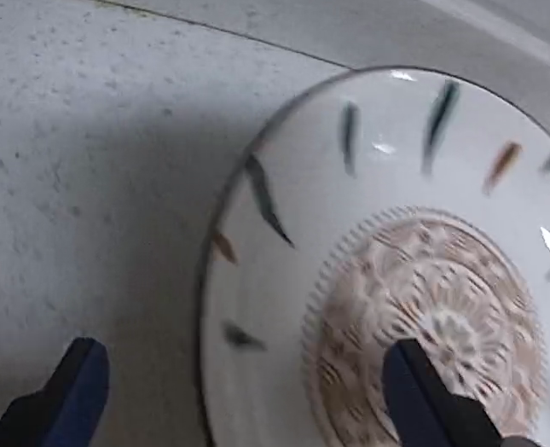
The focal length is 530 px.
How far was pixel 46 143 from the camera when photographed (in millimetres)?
158

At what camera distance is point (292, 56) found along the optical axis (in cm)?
20.8

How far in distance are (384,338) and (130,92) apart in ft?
0.408

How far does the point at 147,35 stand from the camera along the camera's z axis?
0.187 m

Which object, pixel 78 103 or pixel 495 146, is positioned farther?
pixel 495 146

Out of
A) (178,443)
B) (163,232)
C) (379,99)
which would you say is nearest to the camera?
(178,443)

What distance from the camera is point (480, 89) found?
19.8 centimetres

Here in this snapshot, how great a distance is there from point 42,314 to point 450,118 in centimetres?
16.5

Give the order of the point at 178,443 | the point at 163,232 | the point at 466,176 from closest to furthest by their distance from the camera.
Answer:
1. the point at 178,443
2. the point at 163,232
3. the point at 466,176

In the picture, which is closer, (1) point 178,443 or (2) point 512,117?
(1) point 178,443

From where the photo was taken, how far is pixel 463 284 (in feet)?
0.657

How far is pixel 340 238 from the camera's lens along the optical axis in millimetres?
184

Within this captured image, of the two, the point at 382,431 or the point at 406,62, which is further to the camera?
the point at 406,62

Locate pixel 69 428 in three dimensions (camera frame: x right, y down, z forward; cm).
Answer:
(-3.9, 3.9, 8.9)

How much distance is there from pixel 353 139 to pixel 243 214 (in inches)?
2.34

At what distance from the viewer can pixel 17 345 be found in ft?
0.442

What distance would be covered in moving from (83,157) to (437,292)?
0.451 feet

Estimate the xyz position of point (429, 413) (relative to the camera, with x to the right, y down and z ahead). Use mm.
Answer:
(29, 36, 91)

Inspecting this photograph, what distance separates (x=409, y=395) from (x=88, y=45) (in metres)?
0.158

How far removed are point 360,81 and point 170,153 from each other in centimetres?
7.2

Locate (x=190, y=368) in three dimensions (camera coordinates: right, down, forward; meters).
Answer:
(-0.025, 0.044, 0.154)

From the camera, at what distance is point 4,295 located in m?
0.138

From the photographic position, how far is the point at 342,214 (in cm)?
18.6
